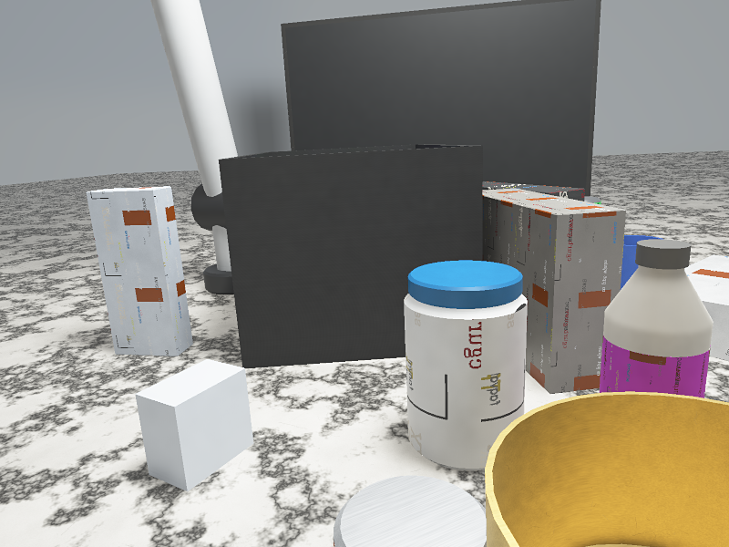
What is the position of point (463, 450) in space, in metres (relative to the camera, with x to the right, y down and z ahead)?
(0.068, 0.122, 0.361)

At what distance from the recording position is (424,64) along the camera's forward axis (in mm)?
1043

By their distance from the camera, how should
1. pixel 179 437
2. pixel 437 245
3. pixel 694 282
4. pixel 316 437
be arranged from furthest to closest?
pixel 694 282
pixel 437 245
pixel 316 437
pixel 179 437

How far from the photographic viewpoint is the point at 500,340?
0.34m

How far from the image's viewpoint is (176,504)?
0.35 m

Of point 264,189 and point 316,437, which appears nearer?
point 316,437

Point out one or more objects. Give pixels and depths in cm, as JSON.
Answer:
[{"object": "block", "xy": [195, 422], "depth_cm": 36.5}, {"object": "box", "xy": [141, 270], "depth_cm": 58.3}, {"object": "jar", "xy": [464, 358], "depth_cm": 34.4}, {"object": "monitor", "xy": [454, 85], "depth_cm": 104.3}]

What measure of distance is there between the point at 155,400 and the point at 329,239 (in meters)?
0.24

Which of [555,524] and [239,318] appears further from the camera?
[239,318]

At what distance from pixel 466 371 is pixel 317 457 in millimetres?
137

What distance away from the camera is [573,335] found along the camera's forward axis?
46.2 cm

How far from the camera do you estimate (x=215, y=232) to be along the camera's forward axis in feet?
2.79

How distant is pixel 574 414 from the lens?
27.3 cm

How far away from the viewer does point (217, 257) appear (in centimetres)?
86.2

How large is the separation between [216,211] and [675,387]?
675 millimetres

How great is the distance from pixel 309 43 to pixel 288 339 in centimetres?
75.0

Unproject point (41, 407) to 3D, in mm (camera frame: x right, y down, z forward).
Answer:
(-307, 128, 497)

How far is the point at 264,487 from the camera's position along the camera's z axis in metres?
0.36
